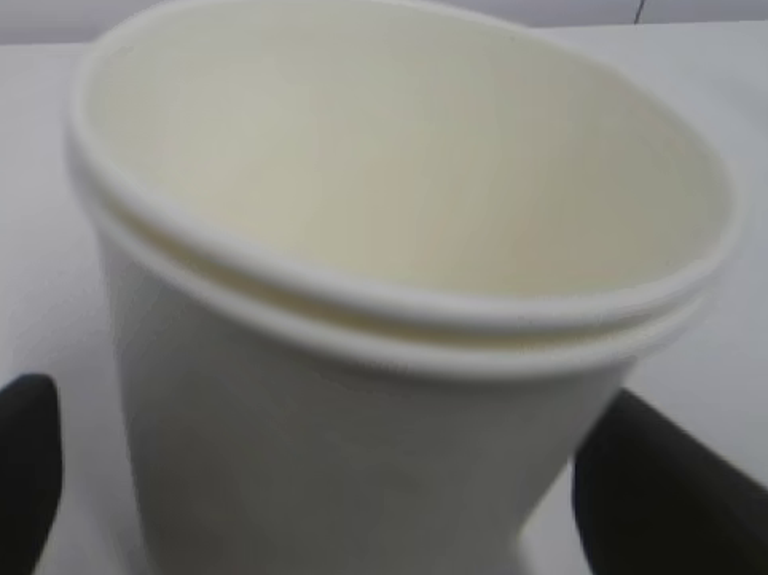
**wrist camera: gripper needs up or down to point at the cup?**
up

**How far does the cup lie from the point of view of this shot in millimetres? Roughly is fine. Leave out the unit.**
125

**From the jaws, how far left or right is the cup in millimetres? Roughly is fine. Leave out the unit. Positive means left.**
-12

